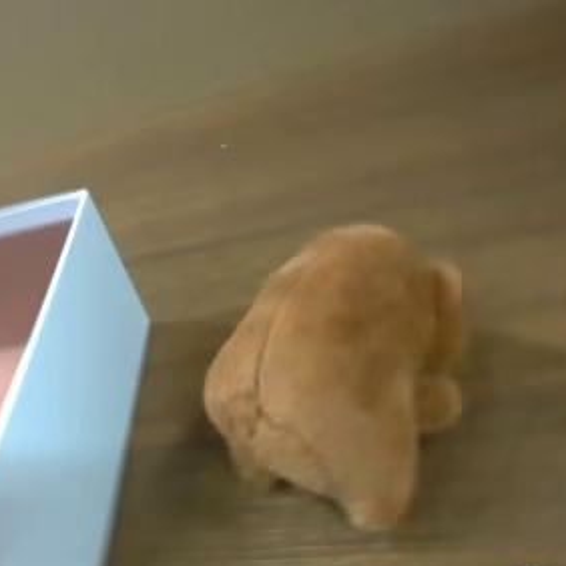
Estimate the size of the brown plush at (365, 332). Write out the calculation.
Real span ≈ 9.9 cm
Edges: (287, 480), (411, 248)
Span in pixels = √((411 - 287)² + (480 - 248)²) = 263 px
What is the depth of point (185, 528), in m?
0.28
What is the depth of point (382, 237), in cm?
24.0
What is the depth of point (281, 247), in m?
0.40
